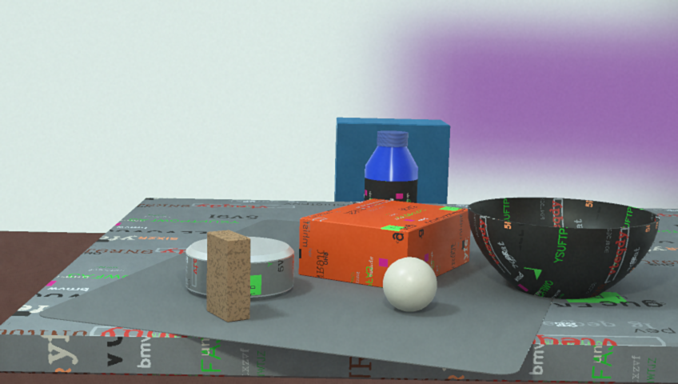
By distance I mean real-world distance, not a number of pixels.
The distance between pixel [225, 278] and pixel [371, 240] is 15.4 cm.
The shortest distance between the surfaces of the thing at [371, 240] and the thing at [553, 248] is 2.4 cm.
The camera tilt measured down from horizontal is 8°.
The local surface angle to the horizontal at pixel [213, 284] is 90°.
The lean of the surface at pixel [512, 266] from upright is 36°.
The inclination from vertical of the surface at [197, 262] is 1°.
